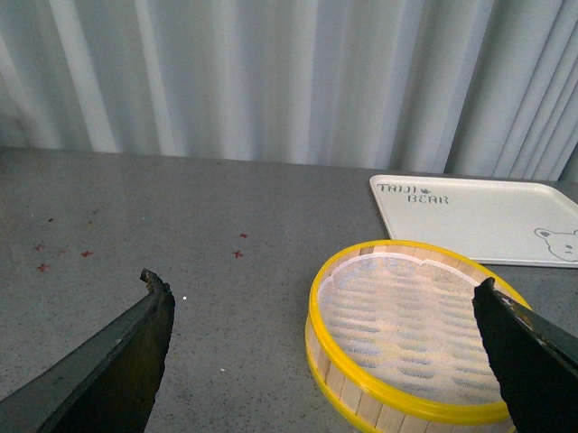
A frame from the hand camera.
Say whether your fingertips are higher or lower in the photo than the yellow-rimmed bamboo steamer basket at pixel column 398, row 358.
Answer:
higher
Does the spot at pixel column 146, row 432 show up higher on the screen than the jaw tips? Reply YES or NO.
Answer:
NO
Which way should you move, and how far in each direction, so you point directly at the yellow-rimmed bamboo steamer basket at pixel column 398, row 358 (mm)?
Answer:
right: 96 millimetres; down: 212 millimetres
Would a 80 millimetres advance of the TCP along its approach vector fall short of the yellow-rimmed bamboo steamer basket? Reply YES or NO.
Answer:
YES
